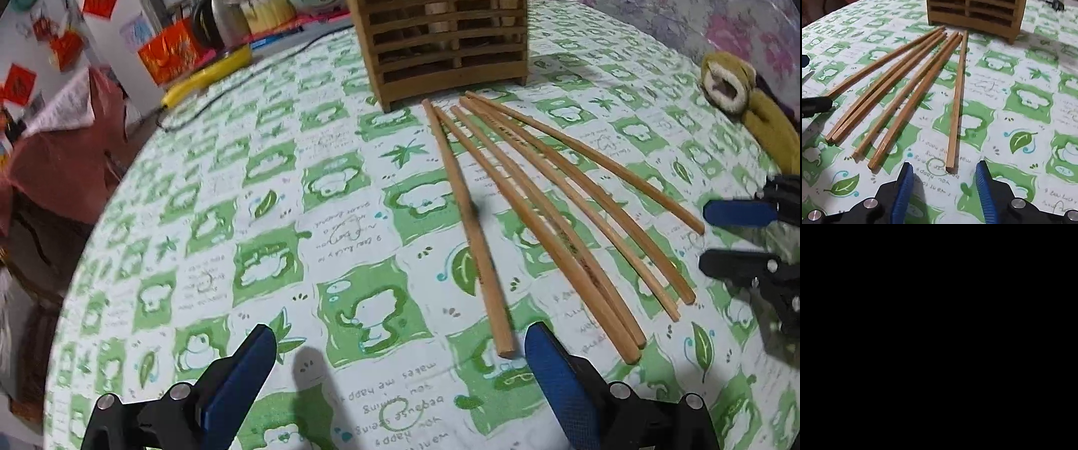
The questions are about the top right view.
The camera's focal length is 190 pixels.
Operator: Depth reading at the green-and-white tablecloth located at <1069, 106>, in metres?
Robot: That's 0.155 metres.
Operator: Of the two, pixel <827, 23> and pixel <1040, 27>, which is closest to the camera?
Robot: Pixel <1040, 27>, by the look of it.
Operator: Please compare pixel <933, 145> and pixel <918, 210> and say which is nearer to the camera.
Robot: Closer: pixel <918, 210>
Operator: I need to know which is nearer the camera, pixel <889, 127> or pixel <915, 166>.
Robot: Pixel <915, 166> is closer to the camera.
